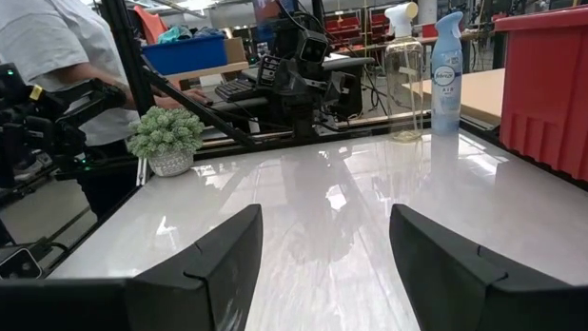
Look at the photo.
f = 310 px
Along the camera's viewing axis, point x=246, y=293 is 85mm out.
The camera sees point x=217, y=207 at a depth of 540mm.
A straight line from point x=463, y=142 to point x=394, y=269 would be 430mm long.
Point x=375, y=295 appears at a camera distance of 318mm.
